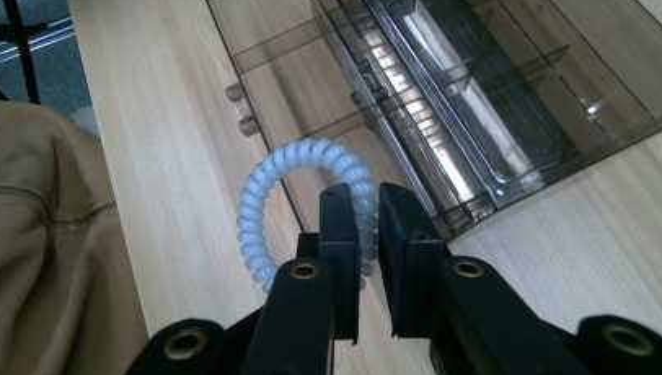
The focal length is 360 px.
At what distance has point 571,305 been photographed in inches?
9.51

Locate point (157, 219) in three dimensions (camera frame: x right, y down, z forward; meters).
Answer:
(-0.138, 0.025, 0.282)

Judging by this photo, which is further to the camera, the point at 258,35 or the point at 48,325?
the point at 258,35

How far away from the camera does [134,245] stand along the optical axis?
0.28 metres

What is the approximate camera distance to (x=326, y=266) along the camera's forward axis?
71 millimetres

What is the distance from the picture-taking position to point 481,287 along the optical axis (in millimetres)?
63

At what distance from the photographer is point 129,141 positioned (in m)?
0.30

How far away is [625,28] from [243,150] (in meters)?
0.35

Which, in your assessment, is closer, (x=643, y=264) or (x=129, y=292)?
(x=643, y=264)

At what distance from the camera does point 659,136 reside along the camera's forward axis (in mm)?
274

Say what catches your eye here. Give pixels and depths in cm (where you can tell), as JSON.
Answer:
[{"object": "tan sleeve", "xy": [44, 237], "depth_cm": 27.4}, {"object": "coil ring", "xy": [258, 212]}]

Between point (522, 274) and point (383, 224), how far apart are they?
0.21m

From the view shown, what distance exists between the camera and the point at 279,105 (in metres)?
0.31

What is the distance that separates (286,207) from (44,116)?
273 millimetres

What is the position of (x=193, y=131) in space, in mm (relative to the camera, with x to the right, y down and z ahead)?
(-118, -48, 304)

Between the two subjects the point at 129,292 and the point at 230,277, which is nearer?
the point at 230,277

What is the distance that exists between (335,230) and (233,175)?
0.23 m

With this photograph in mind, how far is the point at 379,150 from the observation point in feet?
0.94
